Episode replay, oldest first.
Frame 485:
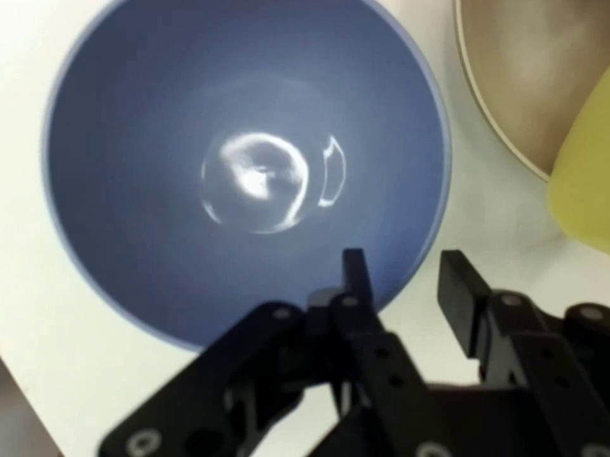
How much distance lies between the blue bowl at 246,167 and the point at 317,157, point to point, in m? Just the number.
0.037
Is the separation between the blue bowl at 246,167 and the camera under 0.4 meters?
Yes.
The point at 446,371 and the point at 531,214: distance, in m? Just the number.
0.122
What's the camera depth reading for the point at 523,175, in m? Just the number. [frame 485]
0.271
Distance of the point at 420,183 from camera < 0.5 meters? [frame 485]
Yes.
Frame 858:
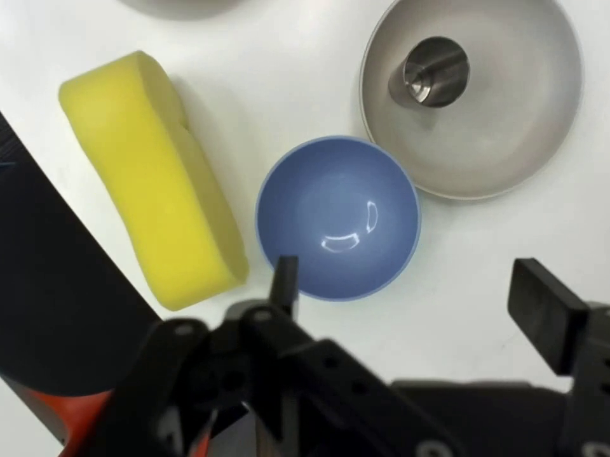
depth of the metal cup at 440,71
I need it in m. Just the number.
0.402
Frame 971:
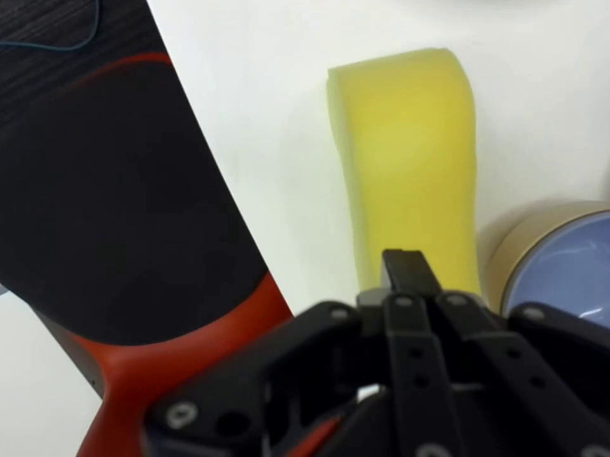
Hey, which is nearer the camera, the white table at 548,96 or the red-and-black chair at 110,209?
white table
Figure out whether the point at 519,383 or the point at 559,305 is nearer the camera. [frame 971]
point at 519,383
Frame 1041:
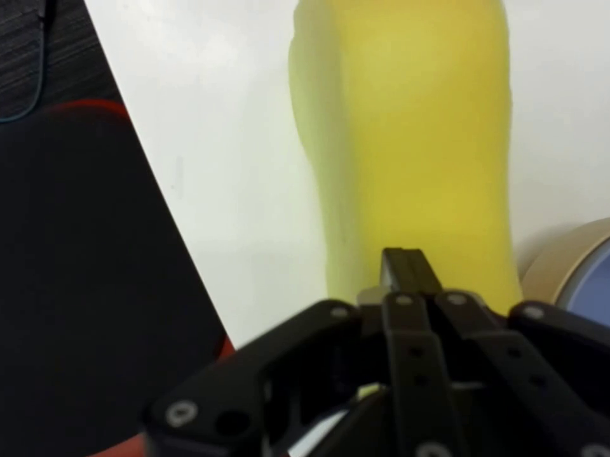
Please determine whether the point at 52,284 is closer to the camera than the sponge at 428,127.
No.
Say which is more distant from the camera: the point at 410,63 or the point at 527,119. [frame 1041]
point at 527,119
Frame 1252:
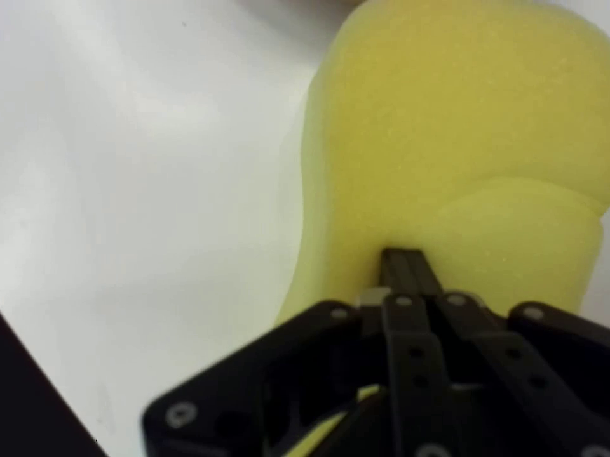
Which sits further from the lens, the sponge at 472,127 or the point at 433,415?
sponge at 472,127
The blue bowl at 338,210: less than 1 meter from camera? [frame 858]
Yes.
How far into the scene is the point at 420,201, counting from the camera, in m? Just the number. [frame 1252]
0.164
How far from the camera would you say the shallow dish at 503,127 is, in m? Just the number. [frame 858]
0.496
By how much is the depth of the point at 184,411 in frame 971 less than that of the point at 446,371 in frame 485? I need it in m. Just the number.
0.233
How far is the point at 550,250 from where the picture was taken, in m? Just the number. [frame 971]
0.377
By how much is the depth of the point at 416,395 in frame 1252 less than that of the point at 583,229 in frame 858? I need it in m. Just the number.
0.438
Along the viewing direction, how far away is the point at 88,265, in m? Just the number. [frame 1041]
0.574
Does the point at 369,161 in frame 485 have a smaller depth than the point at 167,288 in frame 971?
Yes.
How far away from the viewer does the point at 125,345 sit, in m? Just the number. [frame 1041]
0.598
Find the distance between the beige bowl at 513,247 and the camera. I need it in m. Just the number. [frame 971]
0.350
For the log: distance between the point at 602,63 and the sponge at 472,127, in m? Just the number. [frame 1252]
0.050
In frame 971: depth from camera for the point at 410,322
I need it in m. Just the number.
0.115
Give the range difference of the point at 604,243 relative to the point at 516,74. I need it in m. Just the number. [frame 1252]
0.087
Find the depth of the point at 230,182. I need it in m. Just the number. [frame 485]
0.245
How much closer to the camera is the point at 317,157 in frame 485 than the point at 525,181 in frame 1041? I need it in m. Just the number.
0.069
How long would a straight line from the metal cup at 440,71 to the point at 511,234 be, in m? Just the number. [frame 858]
0.219
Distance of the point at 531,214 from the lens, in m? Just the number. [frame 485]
0.279
